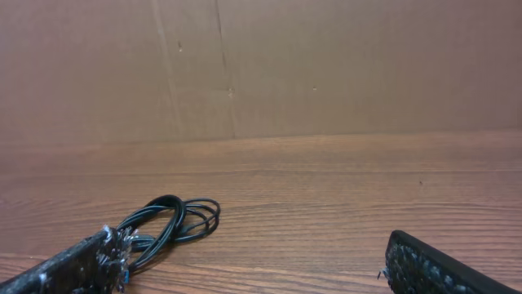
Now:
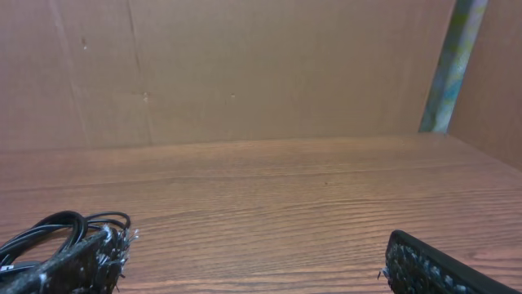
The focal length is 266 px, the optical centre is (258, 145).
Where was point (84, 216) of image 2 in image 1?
[183, 200]
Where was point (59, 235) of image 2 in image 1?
[163, 215]
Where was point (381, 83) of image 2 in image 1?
[495, 67]
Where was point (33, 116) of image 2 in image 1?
[140, 112]
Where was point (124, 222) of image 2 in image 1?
[215, 209]
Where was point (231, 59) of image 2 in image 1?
[313, 51]
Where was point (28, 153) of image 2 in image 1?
[136, 143]
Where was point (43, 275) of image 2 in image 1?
on the gripper
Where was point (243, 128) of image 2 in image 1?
[324, 122]
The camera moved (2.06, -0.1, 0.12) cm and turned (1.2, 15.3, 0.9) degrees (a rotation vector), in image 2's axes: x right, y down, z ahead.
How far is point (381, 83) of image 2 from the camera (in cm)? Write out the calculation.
In image 1: (495, 67)
Lens distortion: small
With the camera's turn undone = (495, 67) rotated by (-1.2, -15.3, -0.9) degrees = (388, 83)
Disparity in x = 388 - 381 = 7 px, too small to triangulate
Depth by eye ≈ 62.6 cm
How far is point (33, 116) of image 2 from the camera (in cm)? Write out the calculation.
In image 1: (140, 112)
Lens distortion: small
With the camera's turn undone = (140, 112) rotated by (-1.2, -15.3, -0.9) degrees = (41, 115)
Disparity in x = 41 - 33 = 8 px, too small to triangulate
Depth by eye ≈ 57.3 cm
